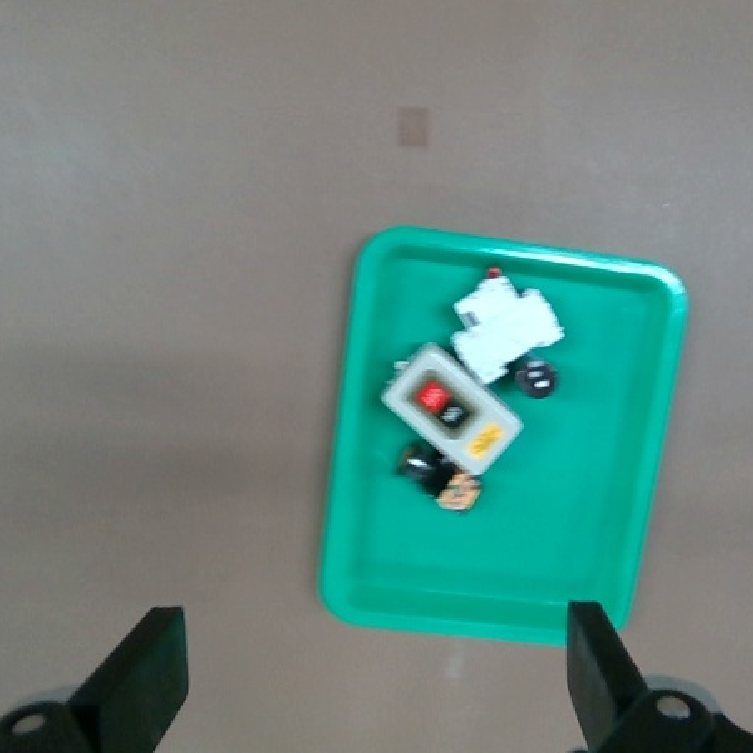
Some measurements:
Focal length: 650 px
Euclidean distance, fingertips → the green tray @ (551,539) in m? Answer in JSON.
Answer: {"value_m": 0.427}
